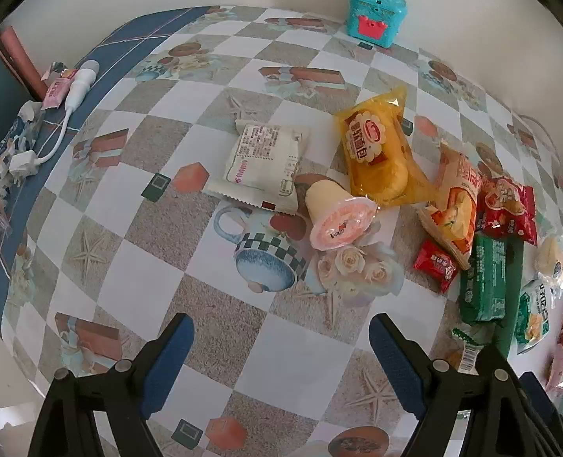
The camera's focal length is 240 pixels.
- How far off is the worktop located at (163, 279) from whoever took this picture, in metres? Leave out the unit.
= 0.159
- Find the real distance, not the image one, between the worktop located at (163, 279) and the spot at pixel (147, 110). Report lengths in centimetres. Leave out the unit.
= 18.8
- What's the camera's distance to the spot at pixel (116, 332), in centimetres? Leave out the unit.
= 14.4
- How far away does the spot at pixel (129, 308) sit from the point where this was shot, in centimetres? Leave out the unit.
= 15.1
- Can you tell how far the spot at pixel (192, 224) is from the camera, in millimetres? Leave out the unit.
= 172
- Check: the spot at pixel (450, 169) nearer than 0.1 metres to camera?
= No.
